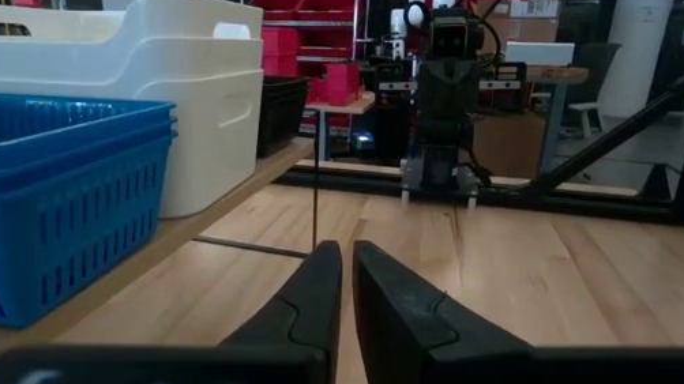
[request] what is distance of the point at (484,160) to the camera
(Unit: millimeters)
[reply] 2474
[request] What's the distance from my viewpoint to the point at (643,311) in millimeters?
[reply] 462
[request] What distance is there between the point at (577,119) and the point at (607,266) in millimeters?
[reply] 3465
